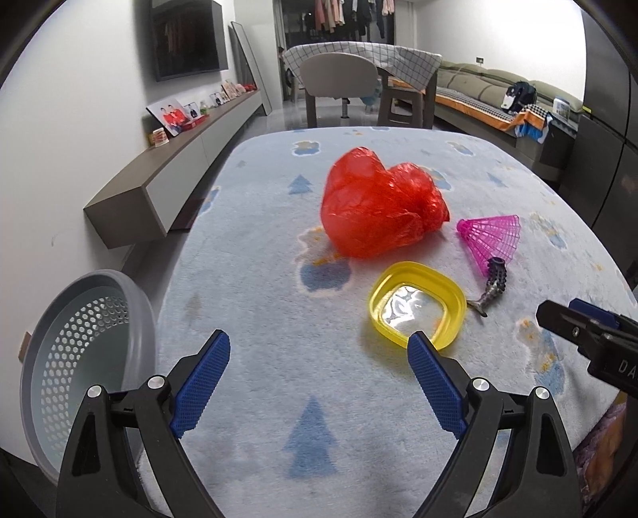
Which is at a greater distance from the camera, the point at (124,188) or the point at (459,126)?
The point at (459,126)
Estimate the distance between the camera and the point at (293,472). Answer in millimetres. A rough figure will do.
107 millimeters
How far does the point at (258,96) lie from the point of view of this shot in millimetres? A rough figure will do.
2268 millimeters
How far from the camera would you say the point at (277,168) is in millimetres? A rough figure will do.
372 millimeters
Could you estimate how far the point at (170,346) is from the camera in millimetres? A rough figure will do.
168 millimeters
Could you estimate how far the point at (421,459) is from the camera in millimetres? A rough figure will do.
106 millimeters
